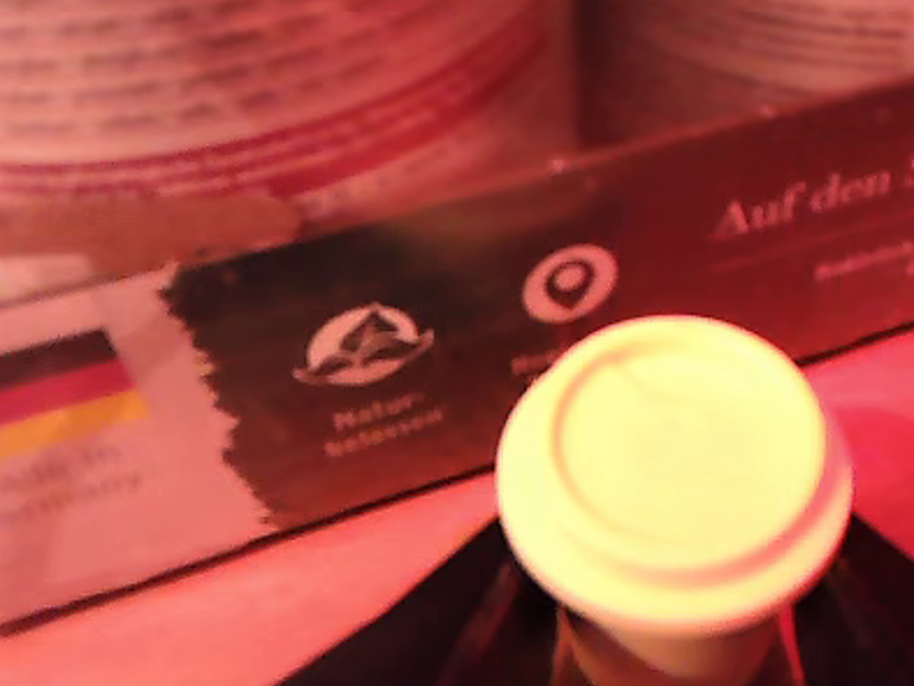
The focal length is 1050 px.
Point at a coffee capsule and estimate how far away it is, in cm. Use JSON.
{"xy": [671, 492], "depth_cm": 9.3}
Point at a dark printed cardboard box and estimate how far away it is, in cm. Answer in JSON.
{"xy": [643, 274], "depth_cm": 14.1}
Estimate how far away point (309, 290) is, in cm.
12.0
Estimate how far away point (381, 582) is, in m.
0.145
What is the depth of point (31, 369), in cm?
11.2
